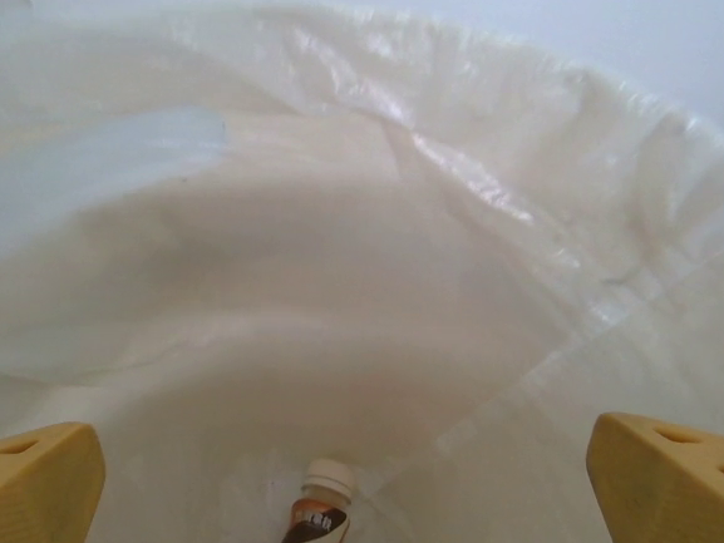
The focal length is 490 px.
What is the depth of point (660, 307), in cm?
14.3
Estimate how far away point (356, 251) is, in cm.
19.9
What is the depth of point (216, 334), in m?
0.235
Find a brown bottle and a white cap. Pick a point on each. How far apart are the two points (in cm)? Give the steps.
Brown bottle: at (320, 521), depth ~ 29.3 cm
White cap: at (334, 475), depth ~ 30.6 cm
Difference across the image ~ 2.3 cm
Depth difference = 30.6 - 29.3 = 1.3 cm
Distance = sqrt(difference across the image**2 + depth difference**2) = sqrt(2.3**2 + 1.3**2) = 2.6 cm
